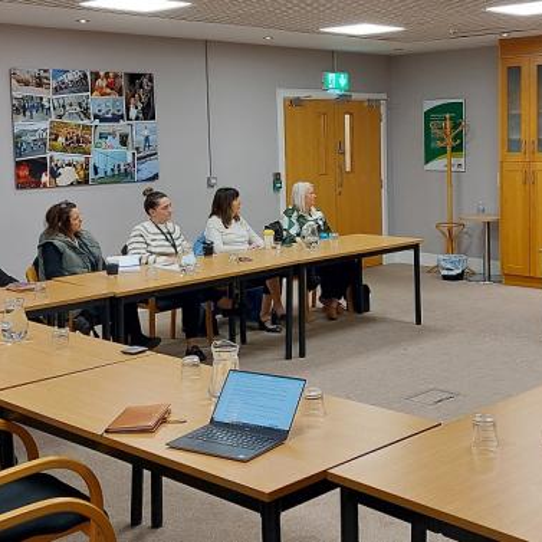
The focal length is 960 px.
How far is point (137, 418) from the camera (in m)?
2.865
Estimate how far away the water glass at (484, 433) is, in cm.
258.8
